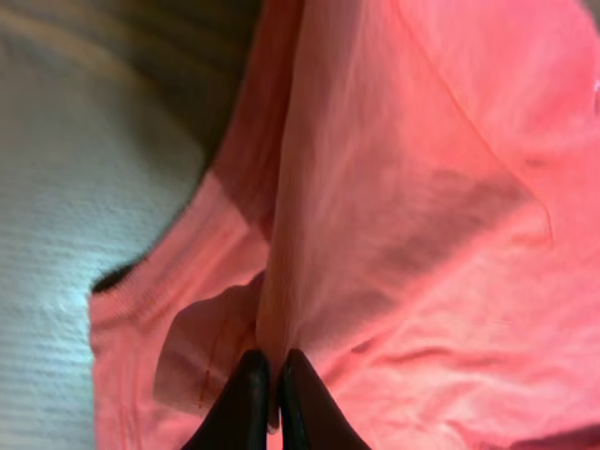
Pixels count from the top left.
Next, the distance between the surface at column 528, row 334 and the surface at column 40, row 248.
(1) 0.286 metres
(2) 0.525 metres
1
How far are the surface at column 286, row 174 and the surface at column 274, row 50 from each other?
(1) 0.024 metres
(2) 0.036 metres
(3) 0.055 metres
3
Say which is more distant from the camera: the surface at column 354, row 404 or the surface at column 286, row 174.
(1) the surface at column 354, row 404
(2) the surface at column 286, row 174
1
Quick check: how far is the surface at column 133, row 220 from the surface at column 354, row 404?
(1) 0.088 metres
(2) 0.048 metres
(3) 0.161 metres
3
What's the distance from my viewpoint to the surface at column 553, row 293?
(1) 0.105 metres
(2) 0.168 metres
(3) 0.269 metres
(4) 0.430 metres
3
